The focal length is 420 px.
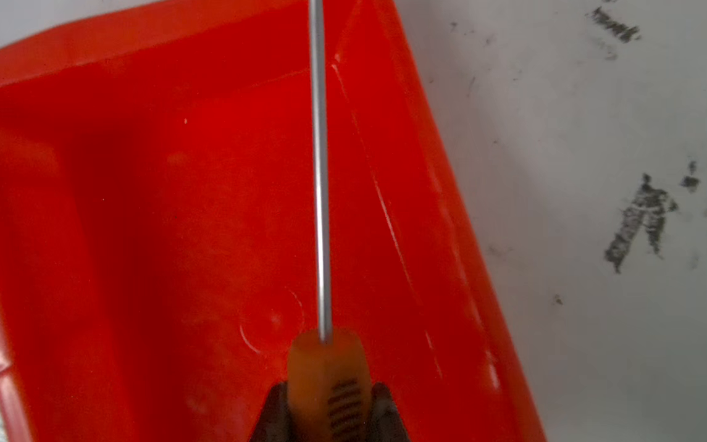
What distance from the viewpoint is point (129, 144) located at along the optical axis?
154 millimetres

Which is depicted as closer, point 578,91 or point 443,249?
point 443,249

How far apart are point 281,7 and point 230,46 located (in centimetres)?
2.2

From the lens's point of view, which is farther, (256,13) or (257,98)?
(257,98)

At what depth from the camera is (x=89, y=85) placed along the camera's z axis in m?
0.12

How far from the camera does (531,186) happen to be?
0.644 feet

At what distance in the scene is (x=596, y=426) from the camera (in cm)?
19.9

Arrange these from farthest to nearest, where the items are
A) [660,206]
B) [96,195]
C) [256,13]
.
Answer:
[660,206]
[96,195]
[256,13]

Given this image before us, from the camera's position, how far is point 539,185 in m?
0.20

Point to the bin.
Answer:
(149, 16)

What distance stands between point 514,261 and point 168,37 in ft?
0.53

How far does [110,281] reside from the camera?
149mm

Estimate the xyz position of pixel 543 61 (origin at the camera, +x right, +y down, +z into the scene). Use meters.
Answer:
(0.091, -0.072, 0.200)

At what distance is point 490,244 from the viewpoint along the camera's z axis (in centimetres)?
19.1

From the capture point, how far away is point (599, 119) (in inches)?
8.05

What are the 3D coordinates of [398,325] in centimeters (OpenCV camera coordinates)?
(1.7, 3.8, 17.3)

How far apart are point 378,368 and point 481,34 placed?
147mm

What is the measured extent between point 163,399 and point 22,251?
7.3 cm

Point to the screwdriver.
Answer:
[319,186]
